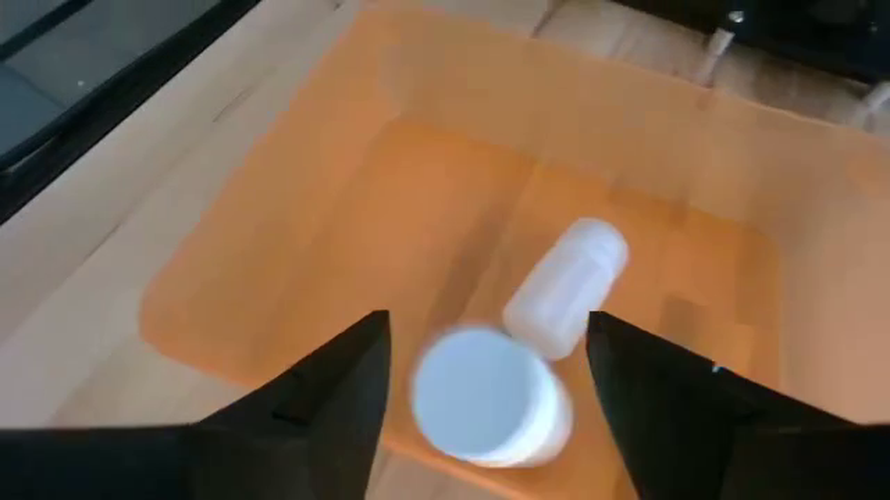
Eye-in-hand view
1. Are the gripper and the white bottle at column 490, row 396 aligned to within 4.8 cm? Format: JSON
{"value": true}
